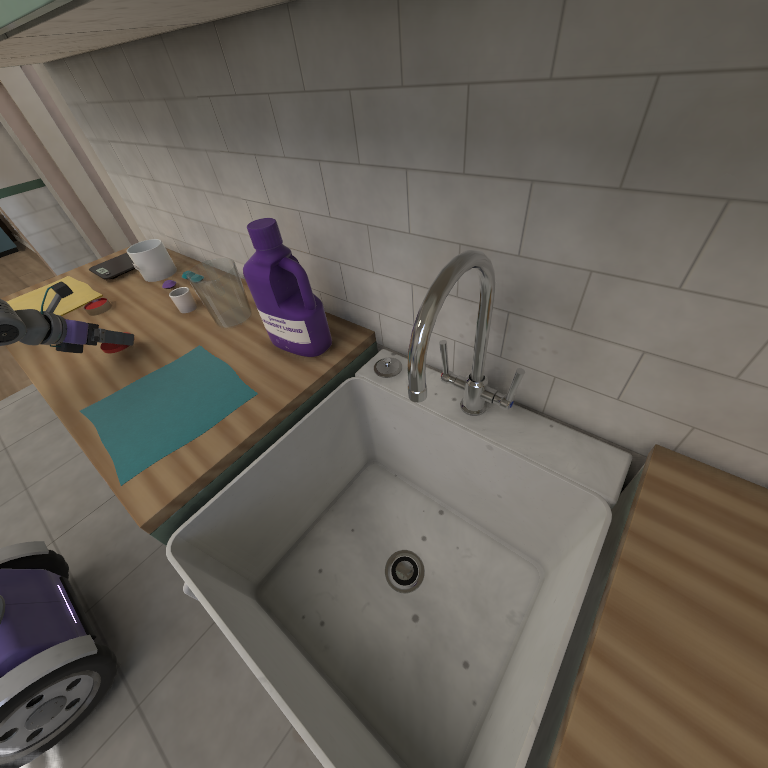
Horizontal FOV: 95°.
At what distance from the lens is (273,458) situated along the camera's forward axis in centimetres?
69.8

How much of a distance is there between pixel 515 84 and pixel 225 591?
87.8 cm

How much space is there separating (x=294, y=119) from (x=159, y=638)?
1624mm

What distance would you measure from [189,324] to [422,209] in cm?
73.6

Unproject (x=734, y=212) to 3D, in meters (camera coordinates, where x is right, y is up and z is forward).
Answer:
(0.356, 0.174, 0.352)

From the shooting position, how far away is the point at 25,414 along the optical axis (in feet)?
6.991

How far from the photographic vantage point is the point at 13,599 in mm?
1045

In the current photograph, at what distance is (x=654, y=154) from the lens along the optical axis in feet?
1.191

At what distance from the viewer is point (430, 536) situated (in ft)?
2.752

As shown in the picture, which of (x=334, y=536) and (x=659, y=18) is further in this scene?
(x=334, y=536)

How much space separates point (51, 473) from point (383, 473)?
1909 millimetres

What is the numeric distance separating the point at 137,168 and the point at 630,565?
5.291ft

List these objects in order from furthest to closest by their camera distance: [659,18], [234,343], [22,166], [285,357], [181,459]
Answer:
1. [22,166]
2. [234,343]
3. [285,357]
4. [181,459]
5. [659,18]

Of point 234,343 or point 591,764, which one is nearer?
point 591,764

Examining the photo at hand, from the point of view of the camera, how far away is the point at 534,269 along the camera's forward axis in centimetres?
51.6

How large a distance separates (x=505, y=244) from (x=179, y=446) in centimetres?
67.5

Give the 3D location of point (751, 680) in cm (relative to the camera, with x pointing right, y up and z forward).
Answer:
(38.4, -31.0, 36.2)

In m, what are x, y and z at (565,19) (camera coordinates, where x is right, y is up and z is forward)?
(0.180, 0.362, 0.344)

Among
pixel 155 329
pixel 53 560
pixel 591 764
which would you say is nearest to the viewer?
pixel 591 764

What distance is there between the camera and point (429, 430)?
2.447ft

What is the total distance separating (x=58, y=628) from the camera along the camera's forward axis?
41.35 inches

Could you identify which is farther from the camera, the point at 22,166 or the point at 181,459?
the point at 22,166

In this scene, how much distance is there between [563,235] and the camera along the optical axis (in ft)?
1.522
